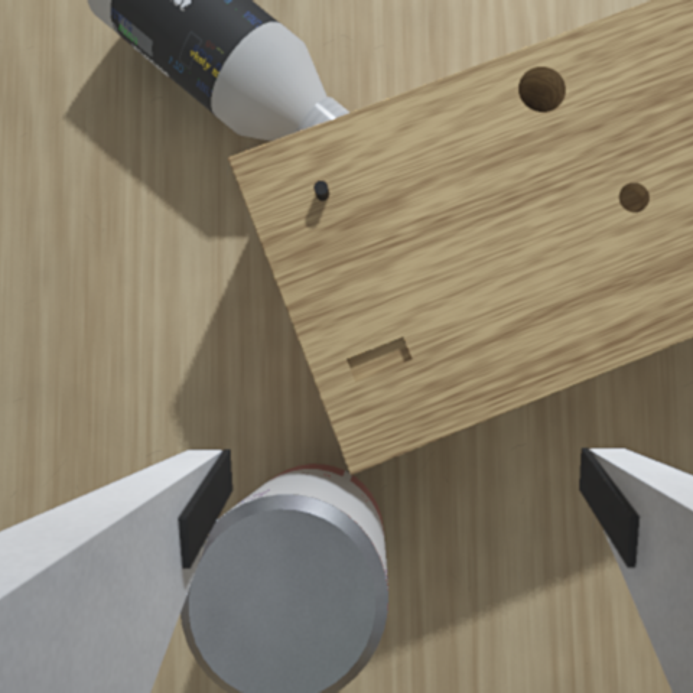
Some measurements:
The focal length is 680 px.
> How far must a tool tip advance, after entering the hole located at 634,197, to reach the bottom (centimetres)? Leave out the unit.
1
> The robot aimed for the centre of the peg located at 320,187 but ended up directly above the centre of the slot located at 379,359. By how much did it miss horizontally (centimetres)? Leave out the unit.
7
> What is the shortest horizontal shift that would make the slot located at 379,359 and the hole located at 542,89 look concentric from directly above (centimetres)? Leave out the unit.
13
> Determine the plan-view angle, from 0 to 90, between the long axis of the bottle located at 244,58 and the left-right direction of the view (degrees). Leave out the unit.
40
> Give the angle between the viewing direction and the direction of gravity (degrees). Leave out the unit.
5
